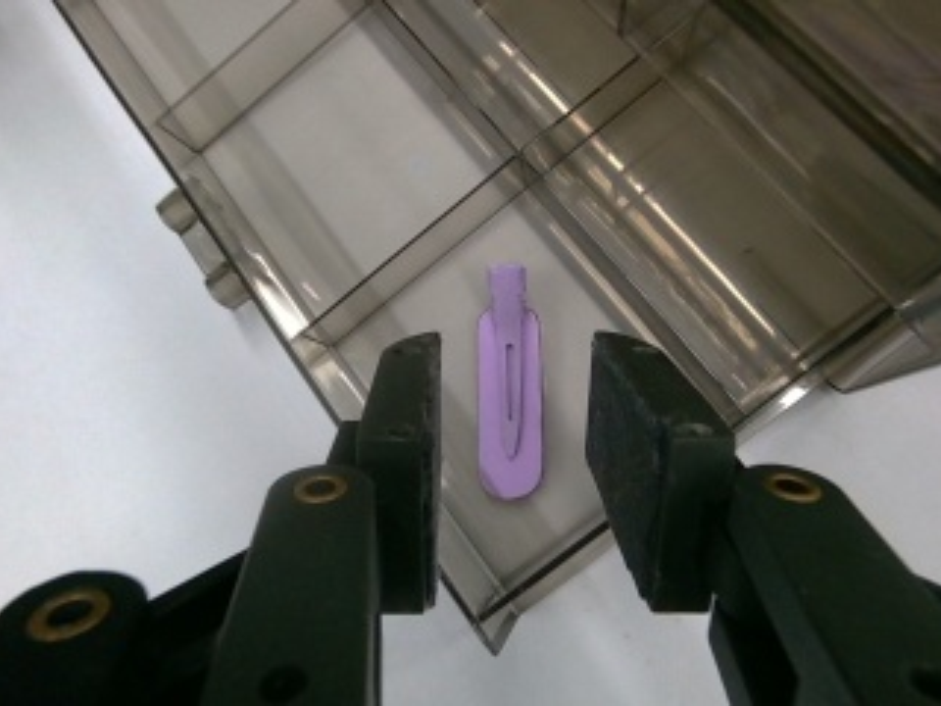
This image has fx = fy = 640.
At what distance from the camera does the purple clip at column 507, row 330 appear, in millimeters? 149
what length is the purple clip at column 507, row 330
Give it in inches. 2.1
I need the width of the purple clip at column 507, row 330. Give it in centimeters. 1.4
